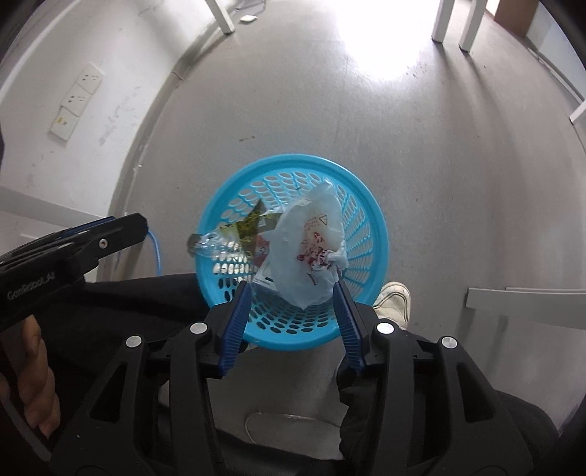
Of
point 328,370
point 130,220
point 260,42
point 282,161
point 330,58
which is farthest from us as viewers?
point 260,42

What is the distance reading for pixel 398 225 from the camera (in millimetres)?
501

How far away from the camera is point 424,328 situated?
443mm

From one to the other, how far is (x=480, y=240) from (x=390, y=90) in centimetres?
52.2

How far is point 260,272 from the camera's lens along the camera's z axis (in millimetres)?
422

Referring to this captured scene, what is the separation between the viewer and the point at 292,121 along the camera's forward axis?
60.4 cm

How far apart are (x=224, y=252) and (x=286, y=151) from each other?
37.2 cm

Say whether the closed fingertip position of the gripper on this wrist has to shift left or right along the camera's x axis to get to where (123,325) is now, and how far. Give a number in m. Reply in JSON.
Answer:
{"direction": "left", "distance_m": 0.184}

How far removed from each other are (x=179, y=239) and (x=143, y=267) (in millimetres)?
181

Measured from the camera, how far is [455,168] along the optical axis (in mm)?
489

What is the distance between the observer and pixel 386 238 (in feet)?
0.87

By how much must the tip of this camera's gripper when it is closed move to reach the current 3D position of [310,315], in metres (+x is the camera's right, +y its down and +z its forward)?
(0.029, 0.097, 0.215)

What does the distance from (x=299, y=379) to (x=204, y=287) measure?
369mm

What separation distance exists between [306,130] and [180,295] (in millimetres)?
525

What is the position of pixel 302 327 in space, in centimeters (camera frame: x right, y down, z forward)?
(1.6, 13.9, 30.6)

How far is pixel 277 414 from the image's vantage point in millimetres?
460

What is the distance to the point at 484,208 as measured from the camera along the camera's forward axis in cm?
45.3

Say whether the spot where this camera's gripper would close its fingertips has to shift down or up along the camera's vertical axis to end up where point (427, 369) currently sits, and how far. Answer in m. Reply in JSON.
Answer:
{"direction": "down", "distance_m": 0.018}

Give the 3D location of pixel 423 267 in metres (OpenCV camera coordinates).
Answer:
(0.318, 0.085, 0.471)

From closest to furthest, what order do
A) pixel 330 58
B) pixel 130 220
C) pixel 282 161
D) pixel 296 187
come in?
pixel 130 220 < pixel 282 161 < pixel 296 187 < pixel 330 58

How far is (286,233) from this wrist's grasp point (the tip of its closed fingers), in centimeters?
20.3

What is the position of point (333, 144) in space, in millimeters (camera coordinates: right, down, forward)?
(113, -235, 568)

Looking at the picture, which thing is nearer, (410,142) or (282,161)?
(282,161)

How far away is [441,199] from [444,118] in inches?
11.25

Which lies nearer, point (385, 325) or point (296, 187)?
point (385, 325)

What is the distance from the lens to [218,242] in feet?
1.06

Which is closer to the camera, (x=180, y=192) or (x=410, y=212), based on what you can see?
(x=410, y=212)
